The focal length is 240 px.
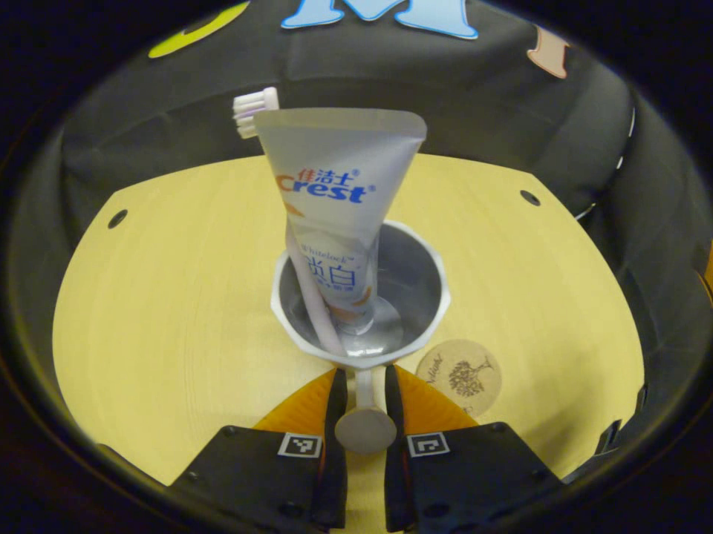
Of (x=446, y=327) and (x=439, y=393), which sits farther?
(x=446, y=327)

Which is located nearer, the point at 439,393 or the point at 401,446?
the point at 401,446

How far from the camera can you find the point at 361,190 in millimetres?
67

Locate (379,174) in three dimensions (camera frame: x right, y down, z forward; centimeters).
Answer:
(0.6, -3.0, 6.3)

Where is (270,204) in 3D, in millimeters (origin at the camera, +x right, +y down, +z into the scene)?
(-131, -109, 335)

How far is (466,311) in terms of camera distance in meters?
0.244

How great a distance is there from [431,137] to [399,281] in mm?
456

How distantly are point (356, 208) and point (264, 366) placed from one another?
19.6 centimetres

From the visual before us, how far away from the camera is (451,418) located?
74 millimetres

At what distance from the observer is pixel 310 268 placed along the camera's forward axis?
4.22 inches

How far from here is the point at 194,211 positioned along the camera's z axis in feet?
1.047

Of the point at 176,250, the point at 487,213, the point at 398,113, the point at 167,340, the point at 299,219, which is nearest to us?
the point at 398,113

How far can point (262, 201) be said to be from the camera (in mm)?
339

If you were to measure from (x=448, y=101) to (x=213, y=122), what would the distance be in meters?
0.488

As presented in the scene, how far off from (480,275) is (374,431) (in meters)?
0.264

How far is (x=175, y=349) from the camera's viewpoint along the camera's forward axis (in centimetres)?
18.4

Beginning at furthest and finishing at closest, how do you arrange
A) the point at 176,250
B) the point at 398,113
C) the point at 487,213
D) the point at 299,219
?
the point at 487,213, the point at 176,250, the point at 299,219, the point at 398,113

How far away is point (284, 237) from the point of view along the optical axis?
294mm

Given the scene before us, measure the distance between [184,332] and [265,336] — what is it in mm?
98

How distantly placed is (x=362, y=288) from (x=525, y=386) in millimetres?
246

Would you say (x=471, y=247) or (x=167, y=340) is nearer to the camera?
(x=167, y=340)

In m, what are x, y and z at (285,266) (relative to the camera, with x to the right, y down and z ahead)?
(-0.036, 0.000, 0.116)

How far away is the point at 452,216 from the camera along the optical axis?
1.126 ft
